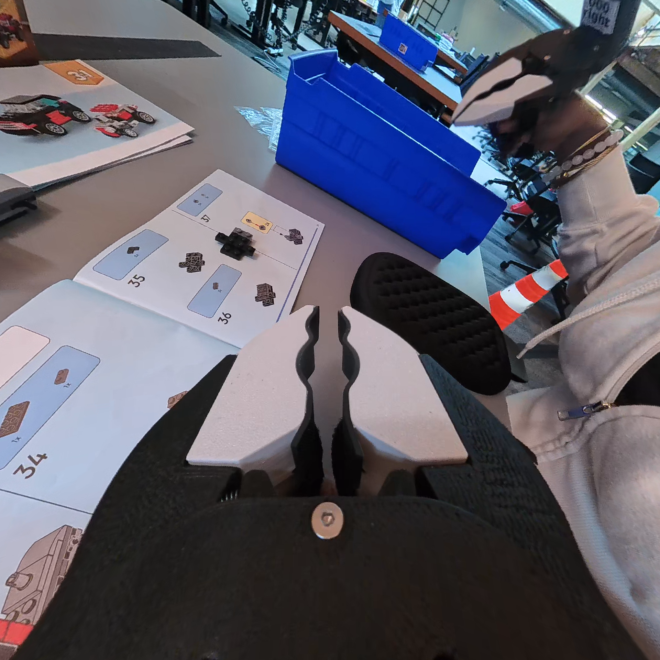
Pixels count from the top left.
Q: Which one is closer to the lens, the spot at pixel (315, 383) or the black assembly at (235, 243), in this image?
A: The spot at pixel (315, 383)
Q: Which one is closer to the lens, the spot at pixel (527, 5) or the spot at pixel (68, 133), in this image?
A: The spot at pixel (68, 133)
Q: Which one is closer to the lens, the spot at pixel (623, 114) or the spot at pixel (242, 382), in this image?
A: The spot at pixel (242, 382)
Q: Which one is closer to the lens, the spot at pixel (485, 144) or the spot at pixel (201, 351), in this image?
A: The spot at pixel (201, 351)
